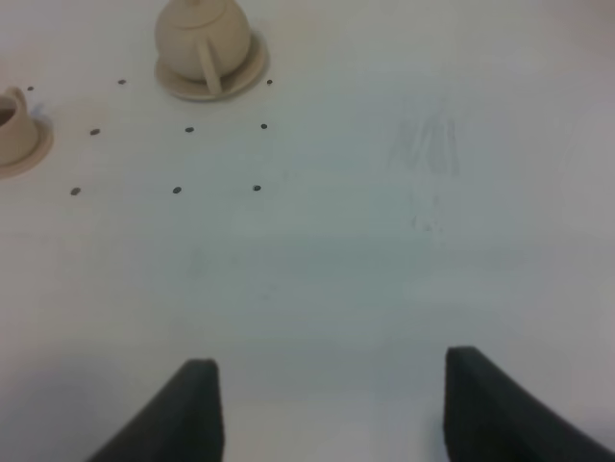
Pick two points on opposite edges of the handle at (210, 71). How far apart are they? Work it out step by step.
Physical span ≈ 5.2 cm
Edge pixels: (201, 41), (217, 94)
Apparent span = √((217 - 201)² + (94 - 41)²) = 55 px
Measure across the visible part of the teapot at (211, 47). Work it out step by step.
Physical span ≈ 8.4 cm
Edge pixels: (157, 47), (249, 47)
Apparent span = 249 - 157 = 92 px
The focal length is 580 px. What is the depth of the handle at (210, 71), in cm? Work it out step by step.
Distance = focal length · physical span / apparent span = 580 · 5.2 / 55 = 54.8 cm
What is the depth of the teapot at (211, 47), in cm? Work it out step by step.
Distance = focal length · physical span / apparent span = 580 · 8.4 / 92 = 53.0 cm
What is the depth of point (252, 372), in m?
0.376
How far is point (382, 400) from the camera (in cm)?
35.2
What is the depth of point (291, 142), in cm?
51.5
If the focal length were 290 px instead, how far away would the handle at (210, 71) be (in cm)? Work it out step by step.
Distance = focal length · physical span / apparent span = 290 · 5.2 / 55 = 27.4 cm
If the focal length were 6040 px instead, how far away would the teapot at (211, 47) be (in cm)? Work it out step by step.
Distance = focal length · physical span / apparent span = 6040 · 8.4 / 92 = 551.5 cm
